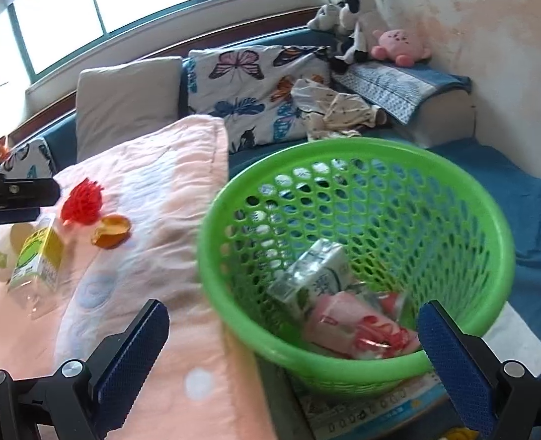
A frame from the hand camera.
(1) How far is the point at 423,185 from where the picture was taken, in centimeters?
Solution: 31.7
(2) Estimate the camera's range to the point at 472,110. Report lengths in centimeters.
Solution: 78.4
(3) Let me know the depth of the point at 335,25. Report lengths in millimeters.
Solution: 1162
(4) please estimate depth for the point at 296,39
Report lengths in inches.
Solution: 47.7
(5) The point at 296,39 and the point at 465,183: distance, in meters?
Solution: 1.222
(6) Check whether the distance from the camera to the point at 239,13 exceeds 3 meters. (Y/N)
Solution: N
